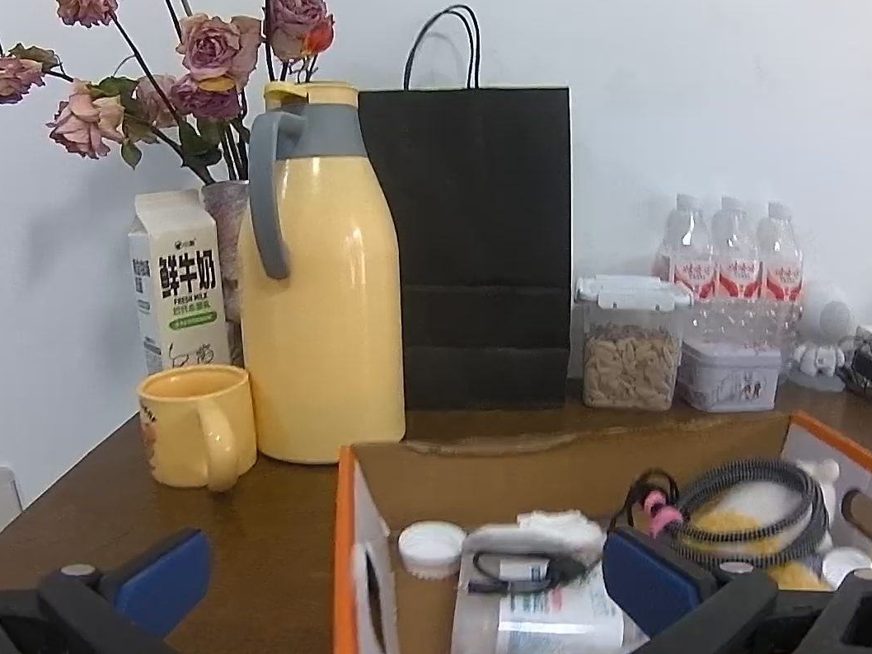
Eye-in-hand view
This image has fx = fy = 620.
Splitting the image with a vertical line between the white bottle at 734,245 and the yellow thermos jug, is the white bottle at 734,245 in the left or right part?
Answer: Right.
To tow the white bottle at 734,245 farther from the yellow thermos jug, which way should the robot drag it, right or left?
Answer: Right.
